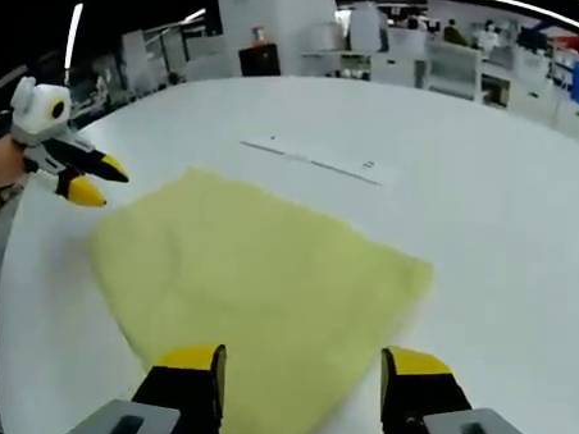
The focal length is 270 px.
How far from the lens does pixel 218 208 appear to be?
322 millimetres

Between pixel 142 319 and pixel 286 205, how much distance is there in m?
0.20

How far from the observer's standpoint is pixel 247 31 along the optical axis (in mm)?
2547

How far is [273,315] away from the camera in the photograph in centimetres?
19.4

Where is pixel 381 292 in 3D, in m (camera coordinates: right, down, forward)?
(0.071, 0.059, 0.197)

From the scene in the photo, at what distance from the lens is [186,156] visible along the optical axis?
48.8 cm

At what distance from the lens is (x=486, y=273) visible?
193mm

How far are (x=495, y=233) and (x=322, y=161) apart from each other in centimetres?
25.3

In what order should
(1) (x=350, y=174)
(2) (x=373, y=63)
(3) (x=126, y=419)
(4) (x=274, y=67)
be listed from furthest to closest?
1. (4) (x=274, y=67)
2. (2) (x=373, y=63)
3. (1) (x=350, y=174)
4. (3) (x=126, y=419)

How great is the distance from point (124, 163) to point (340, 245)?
0.54 metres

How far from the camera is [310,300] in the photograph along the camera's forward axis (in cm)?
20.1

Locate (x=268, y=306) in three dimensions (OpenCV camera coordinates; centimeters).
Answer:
(-1.6, 6.9, 20.2)

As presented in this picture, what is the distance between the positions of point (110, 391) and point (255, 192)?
0.906 ft

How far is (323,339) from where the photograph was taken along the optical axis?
0.17 meters

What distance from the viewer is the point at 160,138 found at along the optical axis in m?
0.62

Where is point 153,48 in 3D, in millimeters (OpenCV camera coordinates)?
(-2804, -3471, 4257)

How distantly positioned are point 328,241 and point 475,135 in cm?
40.3

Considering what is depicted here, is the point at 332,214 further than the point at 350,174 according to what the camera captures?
No

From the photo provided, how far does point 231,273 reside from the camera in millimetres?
236

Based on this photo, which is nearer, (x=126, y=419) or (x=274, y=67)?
(x=126, y=419)

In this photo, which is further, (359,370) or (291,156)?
(291,156)

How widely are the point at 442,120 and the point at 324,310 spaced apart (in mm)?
496

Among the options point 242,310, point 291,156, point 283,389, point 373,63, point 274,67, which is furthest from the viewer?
point 274,67
